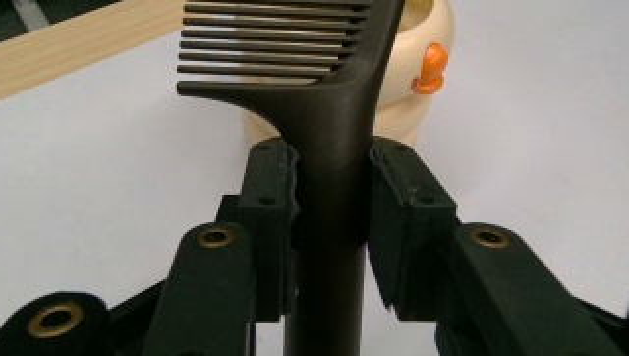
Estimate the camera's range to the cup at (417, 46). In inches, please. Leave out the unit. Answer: 7
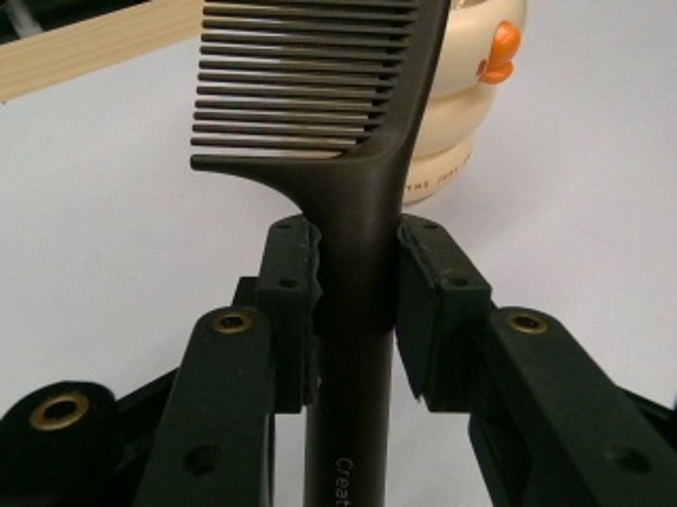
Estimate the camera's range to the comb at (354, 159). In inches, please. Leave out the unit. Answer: 4
